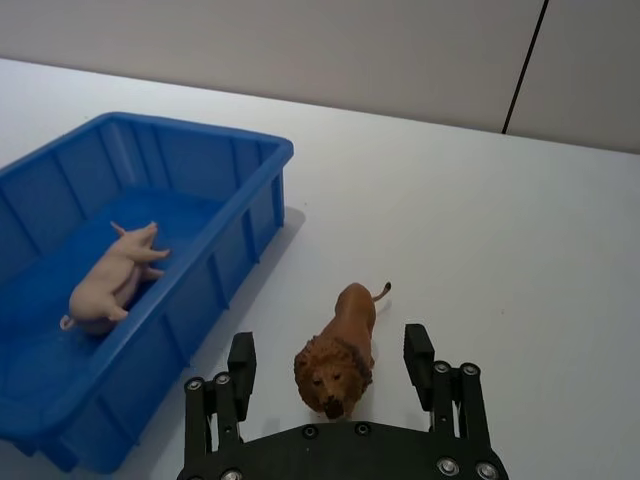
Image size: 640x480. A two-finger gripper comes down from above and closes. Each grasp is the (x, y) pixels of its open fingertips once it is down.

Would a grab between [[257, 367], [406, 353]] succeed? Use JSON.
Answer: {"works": true}

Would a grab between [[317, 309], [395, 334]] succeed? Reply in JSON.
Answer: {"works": true}

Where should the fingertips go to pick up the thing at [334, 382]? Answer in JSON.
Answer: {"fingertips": [[302, 335], [394, 367]]}

